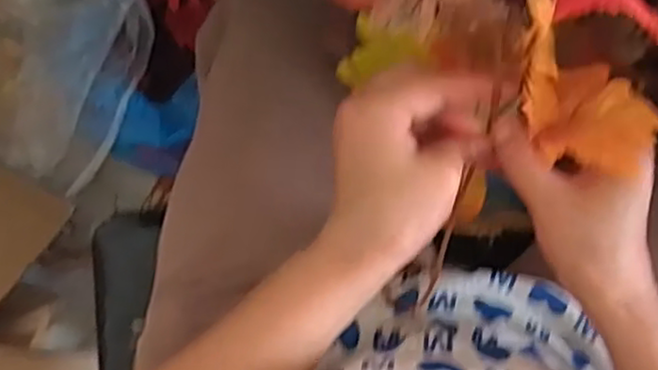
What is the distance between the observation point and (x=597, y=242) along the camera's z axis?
1.097ft

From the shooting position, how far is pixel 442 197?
33.8 centimetres

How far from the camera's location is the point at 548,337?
16.81 inches

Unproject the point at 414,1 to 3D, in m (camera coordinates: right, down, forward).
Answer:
(0.052, -0.111, 0.410)

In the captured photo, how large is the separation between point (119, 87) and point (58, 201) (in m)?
0.172

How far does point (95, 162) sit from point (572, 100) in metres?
0.662

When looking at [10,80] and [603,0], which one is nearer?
[603,0]

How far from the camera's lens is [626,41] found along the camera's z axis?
0.761 metres

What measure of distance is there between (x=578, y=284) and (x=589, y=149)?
0.071 metres

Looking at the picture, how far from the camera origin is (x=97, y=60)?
841 millimetres

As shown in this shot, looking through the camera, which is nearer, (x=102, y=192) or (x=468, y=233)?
(x=468, y=233)

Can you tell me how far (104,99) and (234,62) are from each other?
0.346 m

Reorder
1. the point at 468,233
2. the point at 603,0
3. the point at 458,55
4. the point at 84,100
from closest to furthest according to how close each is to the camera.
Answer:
the point at 603,0
the point at 458,55
the point at 468,233
the point at 84,100

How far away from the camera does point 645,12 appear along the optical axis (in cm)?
31.7

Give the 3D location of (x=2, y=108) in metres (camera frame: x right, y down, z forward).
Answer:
(-0.375, -0.091, 0.900)

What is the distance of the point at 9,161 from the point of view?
0.911 meters

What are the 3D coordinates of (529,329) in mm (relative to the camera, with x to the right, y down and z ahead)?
(130, 94, 430)

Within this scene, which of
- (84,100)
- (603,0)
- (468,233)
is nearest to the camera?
(603,0)

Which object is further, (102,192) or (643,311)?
(102,192)

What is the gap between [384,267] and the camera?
34.0cm

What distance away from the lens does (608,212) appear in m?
0.331

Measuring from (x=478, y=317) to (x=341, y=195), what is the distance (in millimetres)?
146

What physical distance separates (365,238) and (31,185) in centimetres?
68.5
